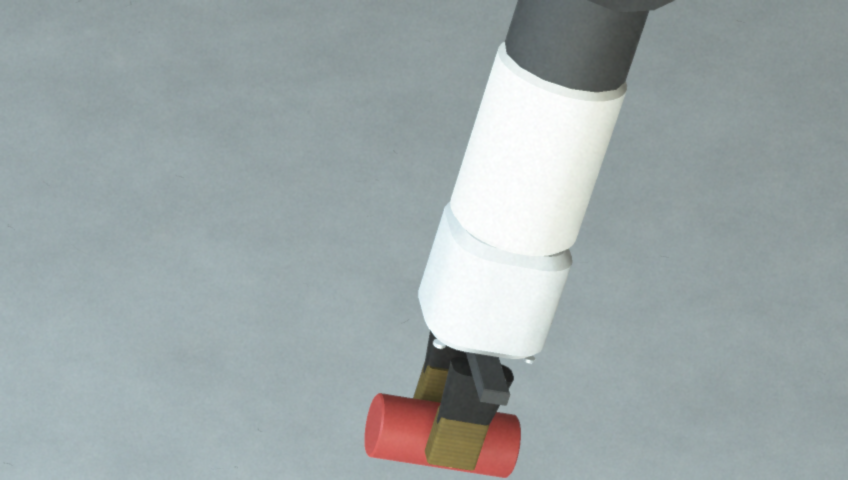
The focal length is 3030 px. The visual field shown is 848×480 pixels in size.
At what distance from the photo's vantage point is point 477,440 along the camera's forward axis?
120.0 cm

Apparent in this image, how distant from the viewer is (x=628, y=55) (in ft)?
3.714

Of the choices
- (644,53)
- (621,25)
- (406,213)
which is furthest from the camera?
(644,53)

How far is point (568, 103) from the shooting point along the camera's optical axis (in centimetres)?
112.8

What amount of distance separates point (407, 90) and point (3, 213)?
0.282 m

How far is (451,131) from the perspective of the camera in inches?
73.17

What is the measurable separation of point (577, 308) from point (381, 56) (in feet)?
0.982

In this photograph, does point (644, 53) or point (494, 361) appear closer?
point (494, 361)

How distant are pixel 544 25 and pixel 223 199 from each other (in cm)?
68.4

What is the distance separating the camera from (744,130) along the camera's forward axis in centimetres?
187.4

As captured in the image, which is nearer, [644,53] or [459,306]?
[459,306]

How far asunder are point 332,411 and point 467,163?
18.58 inches

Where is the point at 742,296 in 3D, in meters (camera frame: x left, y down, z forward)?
(-0.181, 0.032, 1.720)

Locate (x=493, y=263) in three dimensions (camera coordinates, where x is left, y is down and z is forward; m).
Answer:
(-0.027, 0.009, 1.158)

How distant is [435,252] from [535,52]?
0.103 m

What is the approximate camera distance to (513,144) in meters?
1.139

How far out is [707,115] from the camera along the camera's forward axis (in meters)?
1.887

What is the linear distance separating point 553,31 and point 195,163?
28.38 inches

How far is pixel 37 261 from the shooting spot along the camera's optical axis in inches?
67.74

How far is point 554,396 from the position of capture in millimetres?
1632

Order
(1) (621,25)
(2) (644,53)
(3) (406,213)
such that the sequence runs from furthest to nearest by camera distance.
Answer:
(2) (644,53), (3) (406,213), (1) (621,25)

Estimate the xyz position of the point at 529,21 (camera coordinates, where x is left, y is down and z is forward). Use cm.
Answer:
(-3.9, -8.1, 112.6)
